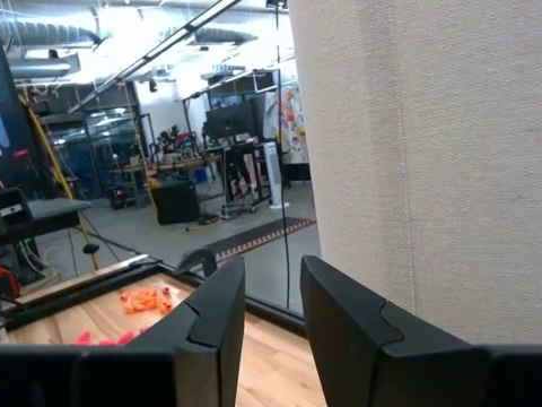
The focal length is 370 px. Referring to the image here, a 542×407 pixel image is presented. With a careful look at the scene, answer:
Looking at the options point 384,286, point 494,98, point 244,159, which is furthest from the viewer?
point 244,159

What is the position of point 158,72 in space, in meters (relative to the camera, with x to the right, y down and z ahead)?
(-1.407, -1.630, 4.499)

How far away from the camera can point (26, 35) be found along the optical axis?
3.61 m

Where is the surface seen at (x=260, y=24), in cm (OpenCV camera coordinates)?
(-14.2, -228.0, 468.3)

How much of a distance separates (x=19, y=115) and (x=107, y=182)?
12.743 ft

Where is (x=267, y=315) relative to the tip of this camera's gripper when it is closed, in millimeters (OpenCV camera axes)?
(-8, 143, 421)

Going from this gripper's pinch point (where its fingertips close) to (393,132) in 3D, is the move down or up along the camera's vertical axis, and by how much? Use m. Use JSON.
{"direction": "up", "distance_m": 0.047}

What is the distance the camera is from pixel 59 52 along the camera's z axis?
4.15 m

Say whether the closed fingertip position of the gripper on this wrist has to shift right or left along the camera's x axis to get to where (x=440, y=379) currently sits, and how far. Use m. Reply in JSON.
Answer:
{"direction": "right", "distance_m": 0.019}

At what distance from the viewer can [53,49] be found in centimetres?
403.9

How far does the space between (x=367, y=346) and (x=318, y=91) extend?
14.8 cm

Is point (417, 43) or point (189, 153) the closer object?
point (417, 43)

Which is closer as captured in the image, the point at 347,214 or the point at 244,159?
the point at 347,214

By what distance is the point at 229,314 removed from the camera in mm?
69

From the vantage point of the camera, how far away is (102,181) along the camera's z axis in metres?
4.55

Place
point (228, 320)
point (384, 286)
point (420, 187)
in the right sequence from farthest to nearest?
point (384, 286) > point (420, 187) > point (228, 320)

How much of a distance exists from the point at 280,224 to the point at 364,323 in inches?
152.10

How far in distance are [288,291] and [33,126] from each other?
5.956 feet

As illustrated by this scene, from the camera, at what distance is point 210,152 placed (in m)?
4.63

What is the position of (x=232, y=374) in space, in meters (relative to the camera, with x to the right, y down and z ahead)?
(-0.008, 0.036, 0.076)

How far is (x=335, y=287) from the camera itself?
0.277ft

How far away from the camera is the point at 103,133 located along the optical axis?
14.614ft

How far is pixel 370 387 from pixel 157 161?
4852 mm

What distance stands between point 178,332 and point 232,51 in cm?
503.4

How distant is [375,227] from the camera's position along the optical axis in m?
0.17

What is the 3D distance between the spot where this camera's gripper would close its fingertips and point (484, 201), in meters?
0.08
